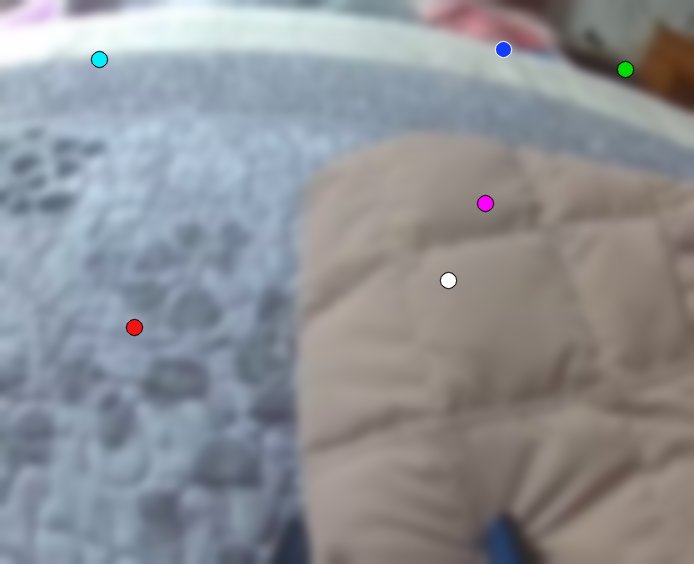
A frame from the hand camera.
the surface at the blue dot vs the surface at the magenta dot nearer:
The surface at the magenta dot
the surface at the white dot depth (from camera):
0.159 m
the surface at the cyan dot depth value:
0.427 m
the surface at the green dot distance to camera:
2.315 m
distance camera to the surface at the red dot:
0.210 m
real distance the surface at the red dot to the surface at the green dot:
2.853 m
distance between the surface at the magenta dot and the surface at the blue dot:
0.553 m
